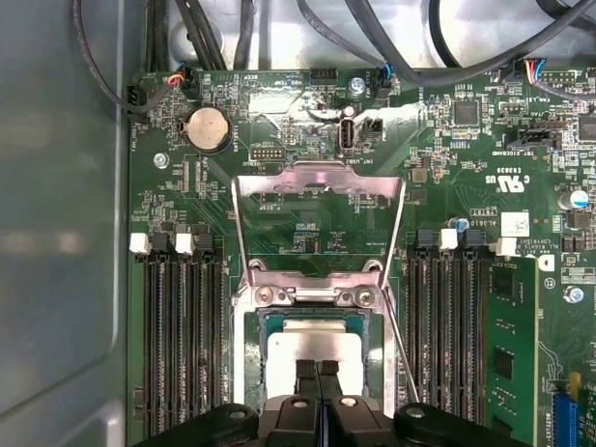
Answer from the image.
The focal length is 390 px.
<question>In this picture, how far from the camera is the spot at (373, 97)?
Options: 0.78 m | 0.18 m | 0.38 m</question>
<answer>0.18 m</answer>
<question>From this vantage point, how far off is the thin metal rod at pixel (401, 350)?
Options: 0.45 m | 0.28 m | 0.71 m | 0.18 m</question>
<answer>0.18 m</answer>
<question>Please report the distance between the lens and the spot at (527, 159).
Options: 0.36 m | 0.18 m | 0.09 m | 0.04 m</question>
<answer>0.18 m</answer>
